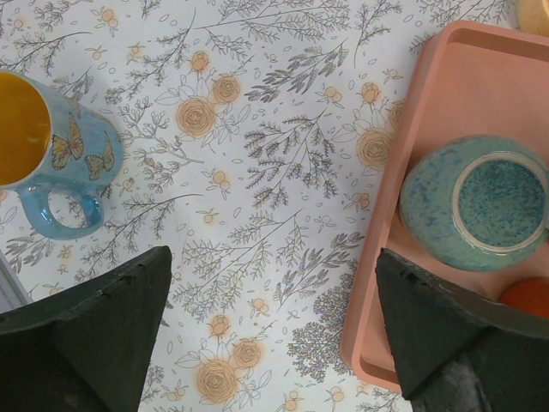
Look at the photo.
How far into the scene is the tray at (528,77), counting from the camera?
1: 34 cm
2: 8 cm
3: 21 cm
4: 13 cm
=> 1
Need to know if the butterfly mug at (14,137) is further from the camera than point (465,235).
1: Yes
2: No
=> 1
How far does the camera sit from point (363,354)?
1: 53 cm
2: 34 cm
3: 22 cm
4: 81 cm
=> 2
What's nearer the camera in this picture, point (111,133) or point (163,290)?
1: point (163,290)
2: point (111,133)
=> 1
